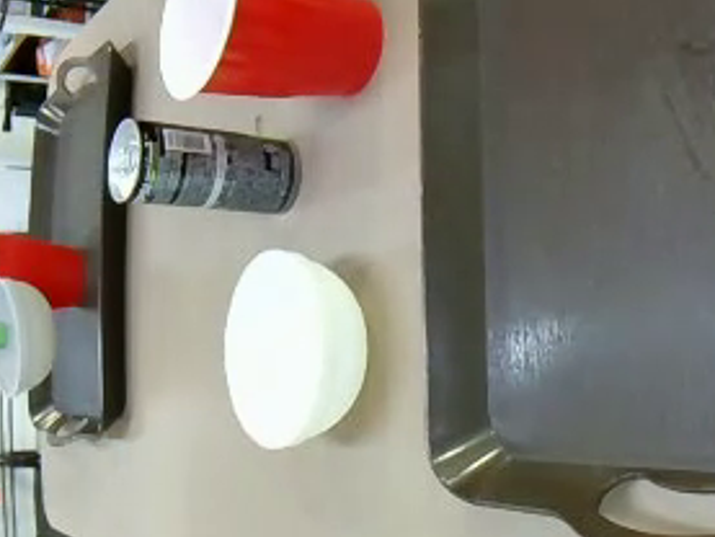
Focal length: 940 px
Is the spot at (705, 187) nearer than 24 centimetres to the camera or not? Write 1 for yes and 0 for no.
0
the spot at (19, 331) vs the spot at (434, 365), which is further away
My answer is the spot at (19, 331).
Could you tell me how far apart the spot at (19, 331) and the spot at (705, 187) really are? [cm]
approx 68.4 centimetres
What is the depth value of the spot at (55, 207)? [cm]
108.0 centimetres, roughly.
What's the range from the camera to the spot at (499, 120)? [cm]
The camera is 45.1 centimetres from the spot at (499, 120).
Report the depth value at the spot at (1, 515). [cm]
It's roughly 419.6 centimetres from the lens.
Measure how far the spot at (19, 161) and the spot at (499, 120) are from each other. [cm]
I get 411.3 centimetres.
Tell me how far into the scene the spot at (19, 161) sits, measured from the camera. [cm]
I'd say 419.1 centimetres.
